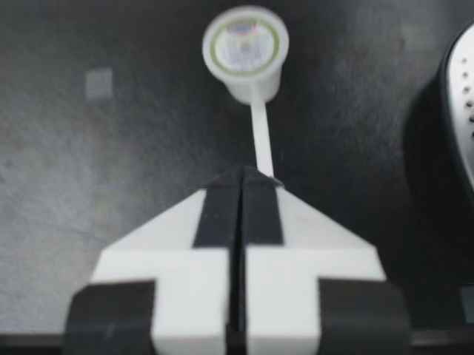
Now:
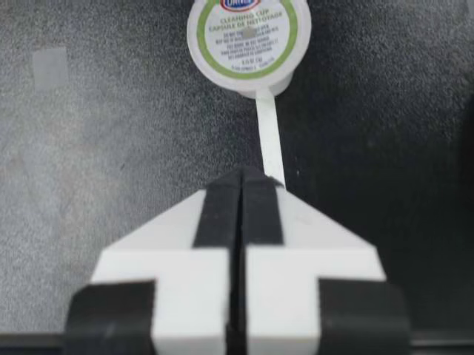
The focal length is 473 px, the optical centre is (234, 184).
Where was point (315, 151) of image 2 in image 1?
[294, 141]
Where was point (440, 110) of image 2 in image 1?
[387, 113]
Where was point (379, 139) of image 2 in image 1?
[343, 133]
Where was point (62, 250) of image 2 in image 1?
[95, 214]
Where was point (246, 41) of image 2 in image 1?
[244, 52]
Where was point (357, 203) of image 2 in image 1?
[326, 178]
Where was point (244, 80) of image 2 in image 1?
[241, 78]
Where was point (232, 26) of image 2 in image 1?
[234, 42]
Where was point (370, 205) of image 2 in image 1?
[336, 180]
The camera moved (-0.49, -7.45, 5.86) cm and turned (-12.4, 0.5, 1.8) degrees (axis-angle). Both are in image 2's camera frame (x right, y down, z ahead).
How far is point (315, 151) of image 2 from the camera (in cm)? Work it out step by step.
Match in image 1: (294, 141)
Lens distortion: small
With the camera's turn undone = (294, 141) rotated by (12.4, -0.5, -1.8) degrees = (289, 32)
Disparity in y = 32 - 151 = -119 px
Pixels from centre = 32 - 184 = -152 px
Depth = (focal length * move down - pixels from centre * move ahead) / disparity = (473 * (-7.45) - (-152) * 5.86) / (-119) = (-3523.85 - (-890.72)) / (-119) = -2633.13 / (-119) = 22.1 cm
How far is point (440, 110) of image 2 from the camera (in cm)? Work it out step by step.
Match in image 1: (387, 113)
Lens distortion: small
With the camera's turn undone = (387, 113) rotated by (12.4, -0.5, -1.8) degrees = (387, -2)
Disparity in y = -2 - 110 = -112 px
Pixels from centre = -2 - 184 = -186 px
Depth = (focal length * move down - pixels from centre * move ahead) / disparity = (473 * (-7.45) - (-186) * 5.86) / (-112) = (-3523.85 - (-1089.96)) / (-112) = -2433.89 / (-112) = 21.7 cm
